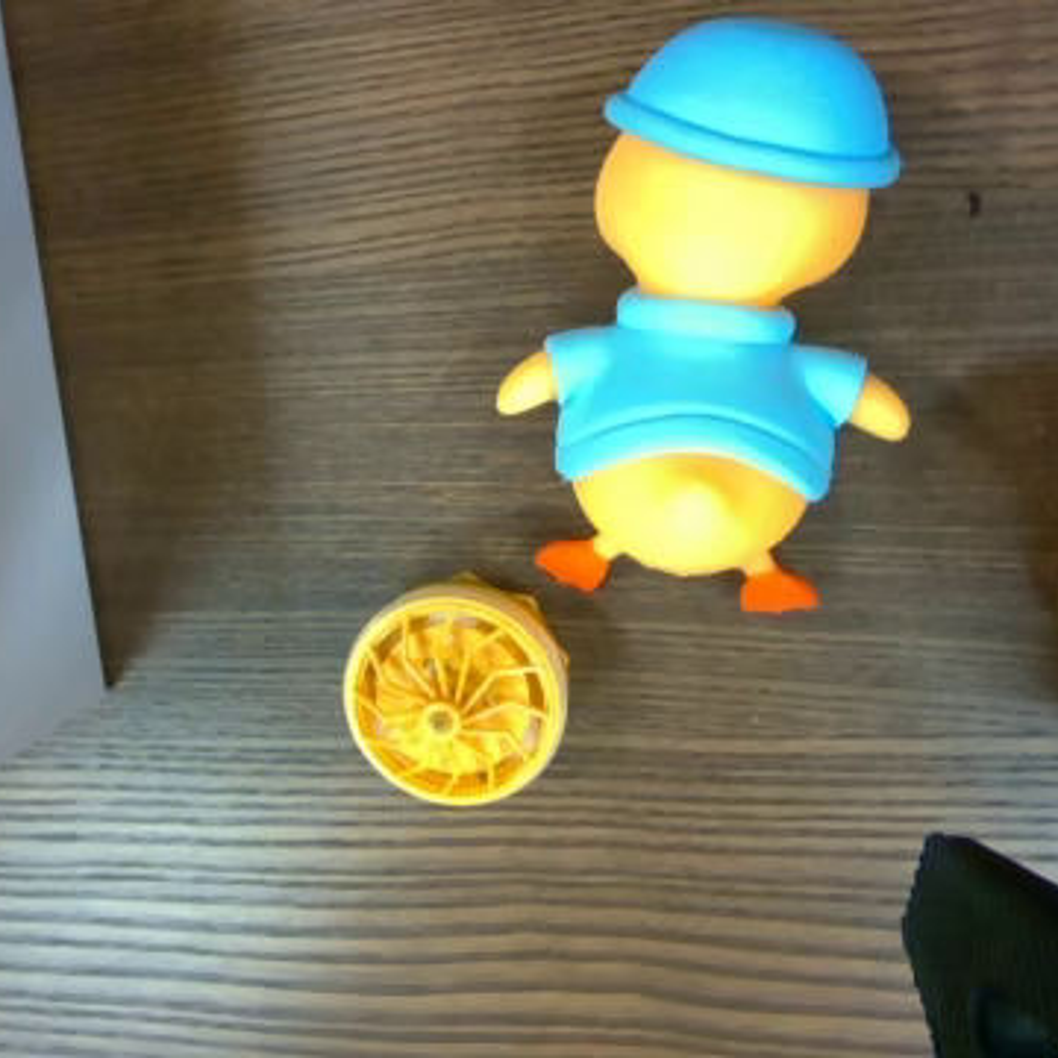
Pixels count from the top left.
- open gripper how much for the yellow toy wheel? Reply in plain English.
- Something like 5.1 cm.
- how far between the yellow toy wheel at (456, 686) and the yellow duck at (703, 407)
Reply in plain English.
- My estimate is 8.4 cm.
